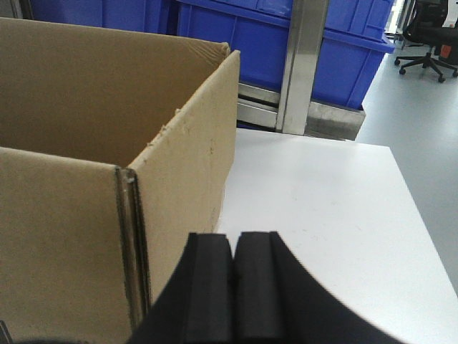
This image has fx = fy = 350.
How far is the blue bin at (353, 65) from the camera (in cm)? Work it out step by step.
Actual size ≈ 15.9 cm
Edge pixels: (345, 106), (359, 37)
Size in pixels = √((359 − 345)² + (106 − 37)²) = 70 px
Distance = focal length × actual size ÷ size in pixels = 350 × 15.9 ÷ 70 = 79.5 cm
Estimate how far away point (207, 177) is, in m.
0.331
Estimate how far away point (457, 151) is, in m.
2.520
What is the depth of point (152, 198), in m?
0.195
